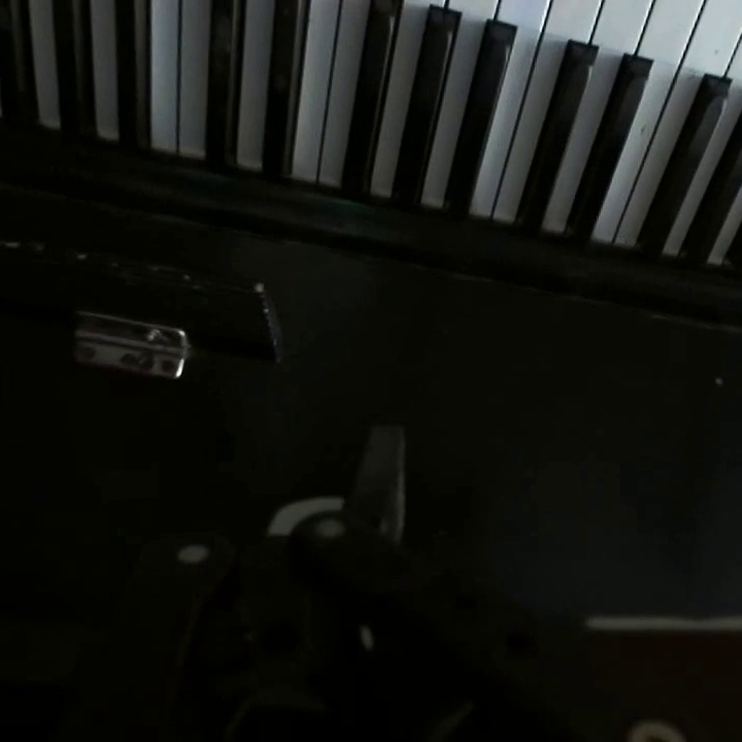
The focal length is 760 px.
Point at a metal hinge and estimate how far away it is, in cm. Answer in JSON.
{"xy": [132, 346], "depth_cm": 31.6}
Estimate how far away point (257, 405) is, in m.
0.32
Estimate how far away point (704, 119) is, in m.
0.37
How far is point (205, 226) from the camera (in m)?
0.36
